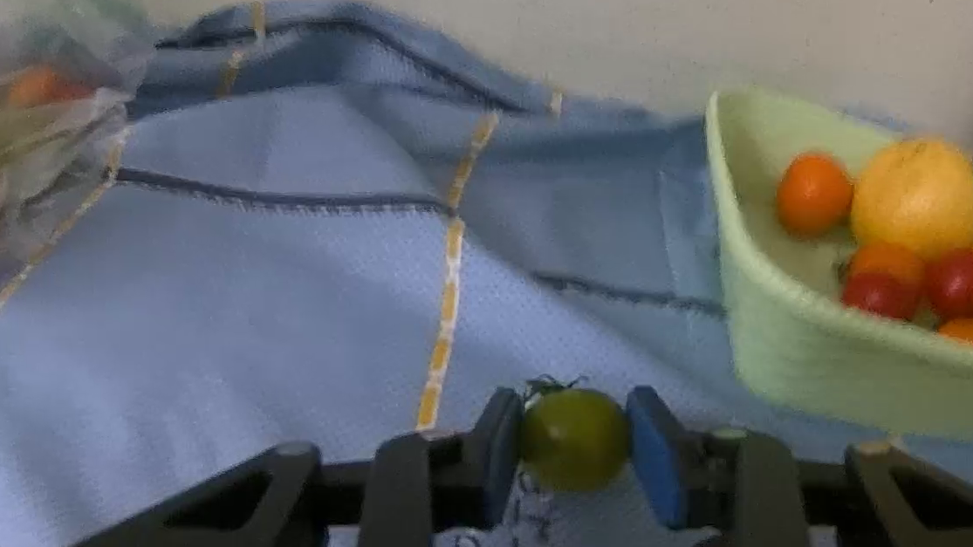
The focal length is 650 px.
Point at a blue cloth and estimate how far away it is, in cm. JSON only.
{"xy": [250, 293], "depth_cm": 18.9}
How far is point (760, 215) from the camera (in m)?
0.30
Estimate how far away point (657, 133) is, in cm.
31.0
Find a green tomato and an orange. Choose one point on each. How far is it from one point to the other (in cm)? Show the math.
Green tomato: pixel (574, 443), depth ≈ 14.8 cm
Orange: pixel (817, 191), depth ≈ 27.7 cm
Difference in the image plane ≈ 12.8 cm
Depth difference = 27.7 - 14.8 = 12.9 cm
Total distance = √(difference in the image plane² + depth difference²) = √(12.8² + 12.9²) = 18.2 cm
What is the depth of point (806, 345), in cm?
17.5
